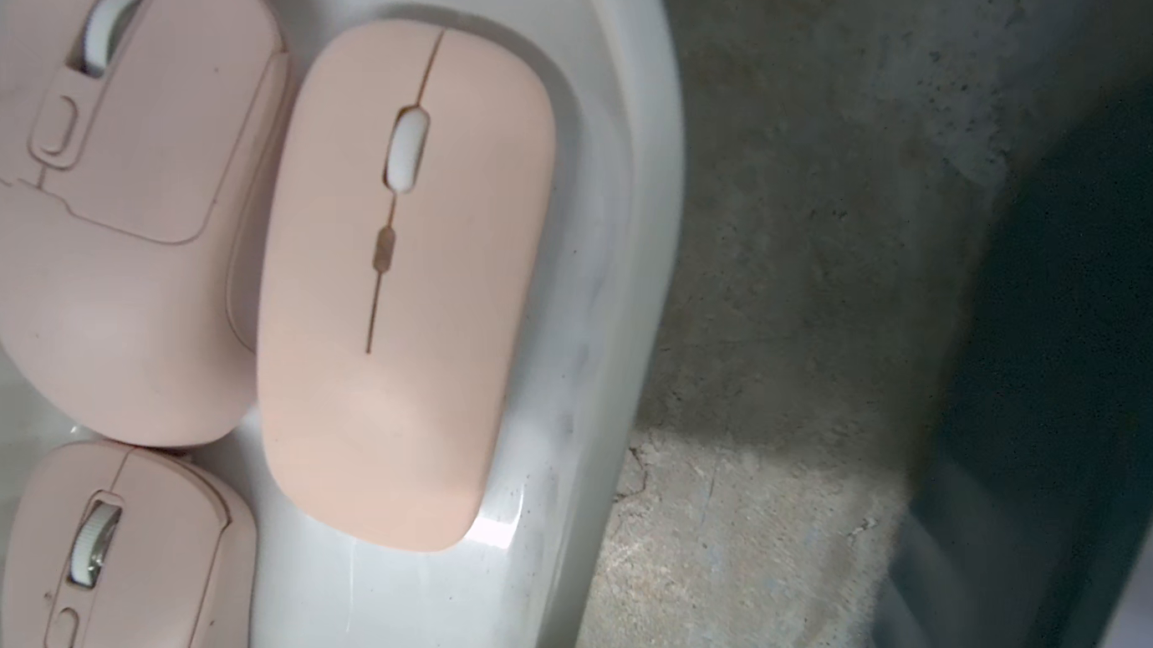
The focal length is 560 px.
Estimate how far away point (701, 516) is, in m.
0.146
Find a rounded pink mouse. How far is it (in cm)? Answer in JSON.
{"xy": [122, 189], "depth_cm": 11.2}
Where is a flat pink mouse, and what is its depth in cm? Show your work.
Location: (406, 293)
Edges: (266, 254), (523, 310)
Size in pixels = sqrt((523 - 266)^2 + (310 - 254)^2) = 263 px
True size: about 5.4 cm
Distance = focal length * true size / size in pixels = 560 * 5.4 / 263 = 11.5 cm
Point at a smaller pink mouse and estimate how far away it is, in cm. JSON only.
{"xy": [125, 622], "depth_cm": 14.3}
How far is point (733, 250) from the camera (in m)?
0.129
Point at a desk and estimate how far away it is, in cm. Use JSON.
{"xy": [762, 337], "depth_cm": 13.3}
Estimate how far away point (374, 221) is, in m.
0.113
